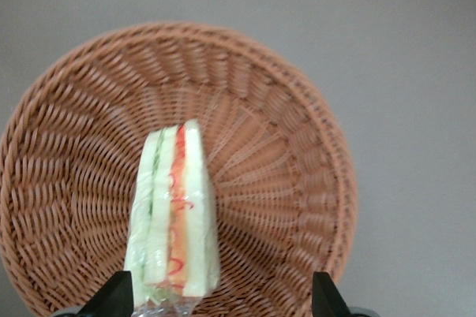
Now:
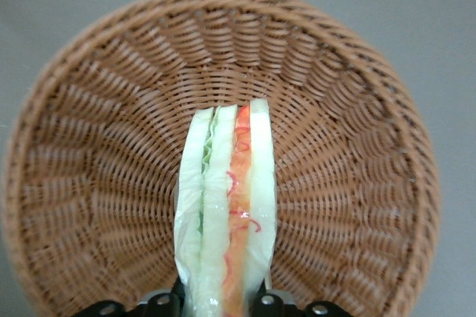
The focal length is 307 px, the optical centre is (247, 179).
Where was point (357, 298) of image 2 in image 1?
[300, 272]
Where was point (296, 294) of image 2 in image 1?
[252, 274]
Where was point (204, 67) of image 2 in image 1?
[163, 85]
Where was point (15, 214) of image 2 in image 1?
[3, 216]
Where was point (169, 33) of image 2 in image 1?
[130, 59]
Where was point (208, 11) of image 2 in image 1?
[160, 41]
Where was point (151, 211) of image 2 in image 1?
[123, 209]
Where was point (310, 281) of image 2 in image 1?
[263, 261]
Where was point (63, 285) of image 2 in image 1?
[48, 276]
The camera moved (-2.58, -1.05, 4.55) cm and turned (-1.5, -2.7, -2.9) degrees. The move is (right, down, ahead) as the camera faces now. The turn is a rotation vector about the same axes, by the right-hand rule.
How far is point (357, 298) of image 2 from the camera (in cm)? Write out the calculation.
In image 1: (300, 272)
Lens distortion: small
With the camera's turn undone = (300, 272) rotated by (1.5, 2.7, 2.9) degrees = (310, 267)
Parallax in x = 310 - 357 = -47 px
Pixels from centre = 310 - 247 = 63 px
Depth = (focal length * move right - pixels from centre * move ahead) / parallax = (307 * (-2.58) - 63 * 4.55) / (-47) = (-792.06 - 286.65) / (-47) = -1078.71 / (-47) = 23.0 cm
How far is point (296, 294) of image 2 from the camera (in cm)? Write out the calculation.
In image 1: (252, 274)
Lens distortion: small
With the camera's turn undone = (252, 274) rotated by (1.5, 2.7, 2.9) degrees = (262, 266)
Parallax in x = 262 - 296 = -34 px
Pixels from centre = 262 - 247 = 15 px
Depth = (focal length * move right - pixels from centre * move ahead) / parallax = (307 * (-2.58) - 15 * 4.55) / (-34) = (-792.06 - 68.25) / (-34) = -860.31 / (-34) = 25.3 cm
